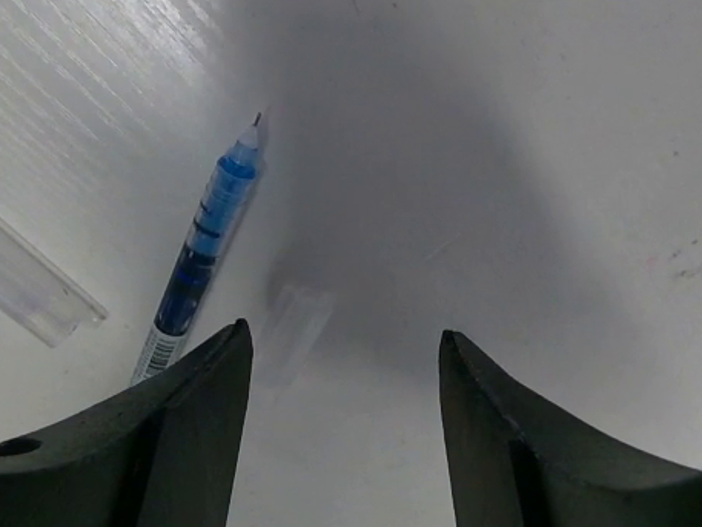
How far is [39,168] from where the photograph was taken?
0.480 ft

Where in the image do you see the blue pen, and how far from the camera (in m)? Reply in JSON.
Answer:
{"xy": [203, 258], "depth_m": 0.152}

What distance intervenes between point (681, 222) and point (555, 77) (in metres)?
0.056

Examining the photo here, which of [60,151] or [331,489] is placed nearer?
[60,151]

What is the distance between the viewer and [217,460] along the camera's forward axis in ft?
0.387

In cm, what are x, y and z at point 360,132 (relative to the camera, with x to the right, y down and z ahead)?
(0.2, -3.1, 14.2)

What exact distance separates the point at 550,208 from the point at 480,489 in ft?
0.272

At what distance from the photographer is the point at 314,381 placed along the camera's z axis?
0.186m

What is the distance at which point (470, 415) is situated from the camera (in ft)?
0.346

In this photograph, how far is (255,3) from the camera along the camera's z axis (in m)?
0.126

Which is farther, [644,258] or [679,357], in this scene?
[679,357]

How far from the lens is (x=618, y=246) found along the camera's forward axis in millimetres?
159

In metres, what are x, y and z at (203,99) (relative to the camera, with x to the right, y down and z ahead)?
(-0.033, -0.037, 0.137)

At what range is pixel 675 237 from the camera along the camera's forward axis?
158mm

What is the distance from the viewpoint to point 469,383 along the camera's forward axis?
4.24 inches

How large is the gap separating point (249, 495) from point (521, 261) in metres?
0.131

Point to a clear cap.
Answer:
(14, 274)

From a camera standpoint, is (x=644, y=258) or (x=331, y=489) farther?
(x=331, y=489)

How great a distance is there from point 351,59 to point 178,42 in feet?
0.122
